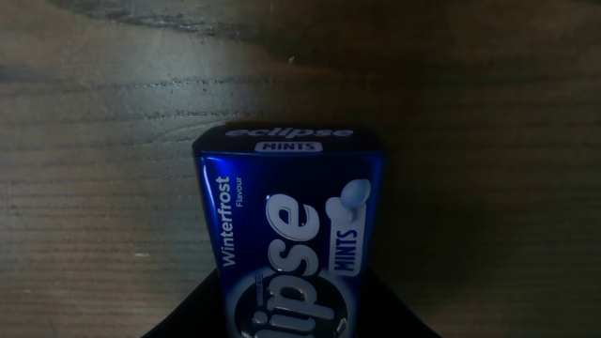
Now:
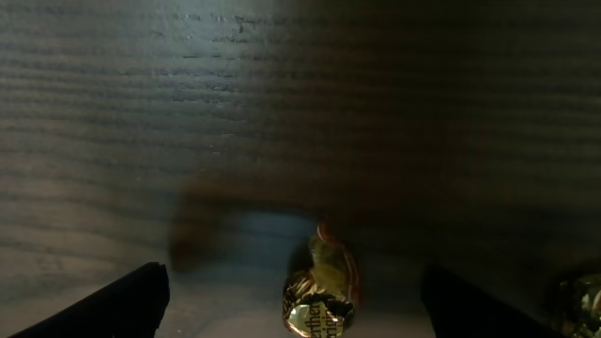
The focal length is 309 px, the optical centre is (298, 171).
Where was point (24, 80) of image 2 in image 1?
out of view
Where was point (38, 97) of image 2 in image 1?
out of view
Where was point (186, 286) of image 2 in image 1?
out of view
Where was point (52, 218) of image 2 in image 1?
out of view
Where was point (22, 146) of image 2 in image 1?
out of view
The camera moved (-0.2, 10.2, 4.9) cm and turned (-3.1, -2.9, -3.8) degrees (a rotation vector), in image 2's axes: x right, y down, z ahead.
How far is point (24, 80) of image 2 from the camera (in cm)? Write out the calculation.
Match in image 1: out of view, so can't triangulate
Depth by eye ≈ 7.9 cm
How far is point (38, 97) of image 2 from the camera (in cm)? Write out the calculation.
Match in image 1: out of view, so can't triangulate
Depth by eye ≈ 8.1 cm
